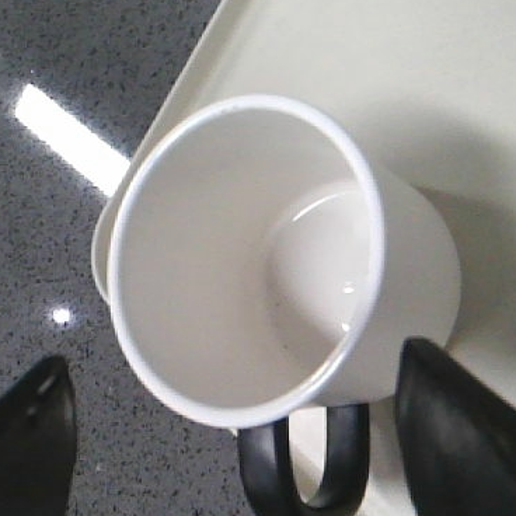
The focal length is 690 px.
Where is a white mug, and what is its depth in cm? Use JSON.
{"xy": [278, 265], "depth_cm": 29.2}
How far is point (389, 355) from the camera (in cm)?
20.1
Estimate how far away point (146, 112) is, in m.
0.359
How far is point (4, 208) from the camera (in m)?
0.407
